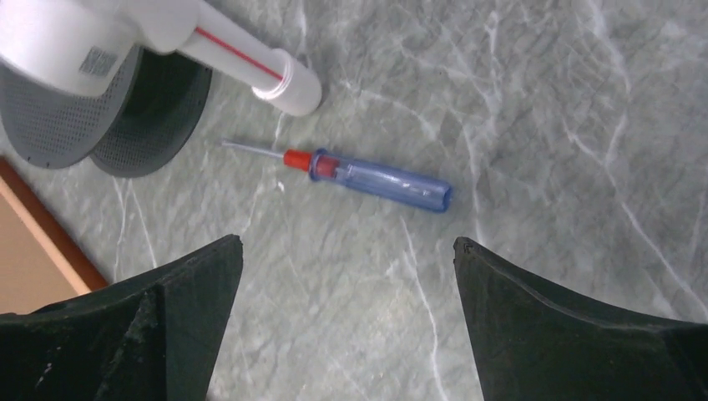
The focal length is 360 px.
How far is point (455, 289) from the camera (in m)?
0.223
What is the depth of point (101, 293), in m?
0.087
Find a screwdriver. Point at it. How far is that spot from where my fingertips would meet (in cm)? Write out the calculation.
Where the fingertips would meet: at (346, 244), depth ~ 14.9 cm
Screwdriver: at (421, 191), depth ~ 21.8 cm
Forward = object depth - fingertip depth = 21.8 - 14.9 = 6.9 cm
Right of the fingertips ~ 4.2 cm
Down from the fingertips ~ -2.3 cm
Total distance = sqrt(forward**2 + right**2 + down**2) = sqrt(6.9**2 + 4.2**2 + (-2.3)**2) = 8.4 cm
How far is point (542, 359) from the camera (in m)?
0.077
